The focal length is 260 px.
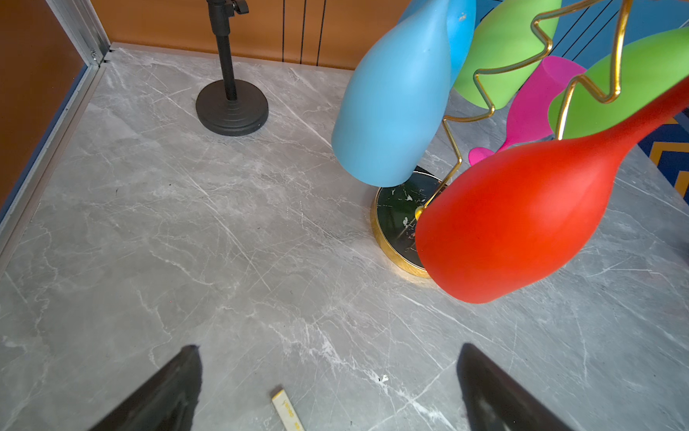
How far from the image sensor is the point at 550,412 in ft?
0.229

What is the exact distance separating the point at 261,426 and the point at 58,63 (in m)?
0.575

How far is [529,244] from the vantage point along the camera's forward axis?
0.466 ft

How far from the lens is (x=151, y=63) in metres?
0.430

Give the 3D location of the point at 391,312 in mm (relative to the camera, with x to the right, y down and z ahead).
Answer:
(56, 111, 325)

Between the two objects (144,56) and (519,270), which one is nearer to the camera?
(519,270)

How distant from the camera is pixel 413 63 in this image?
16.3 centimetres

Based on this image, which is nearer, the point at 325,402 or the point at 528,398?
the point at 528,398

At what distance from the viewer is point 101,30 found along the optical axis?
17.21 inches

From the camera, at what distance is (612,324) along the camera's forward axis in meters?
0.390

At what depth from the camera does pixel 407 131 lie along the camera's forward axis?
18.5cm

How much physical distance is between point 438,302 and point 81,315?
0.398 meters

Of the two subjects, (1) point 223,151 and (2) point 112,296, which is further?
(1) point 223,151

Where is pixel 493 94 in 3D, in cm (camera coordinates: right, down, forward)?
(17.1, -13.1, 30.8)

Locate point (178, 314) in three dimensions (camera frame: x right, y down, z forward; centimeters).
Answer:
(-17.9, 9.9, 27.3)

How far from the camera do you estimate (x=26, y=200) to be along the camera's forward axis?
0.958 ft

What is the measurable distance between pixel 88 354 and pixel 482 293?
0.353 metres

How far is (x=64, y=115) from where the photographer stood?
37.6cm

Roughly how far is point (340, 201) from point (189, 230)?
201mm

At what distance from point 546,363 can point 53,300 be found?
0.562 meters

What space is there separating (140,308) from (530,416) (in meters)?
0.333

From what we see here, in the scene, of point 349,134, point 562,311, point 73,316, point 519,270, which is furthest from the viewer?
point 562,311

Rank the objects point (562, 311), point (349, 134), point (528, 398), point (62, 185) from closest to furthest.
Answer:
point (528, 398) < point (349, 134) < point (62, 185) < point (562, 311)
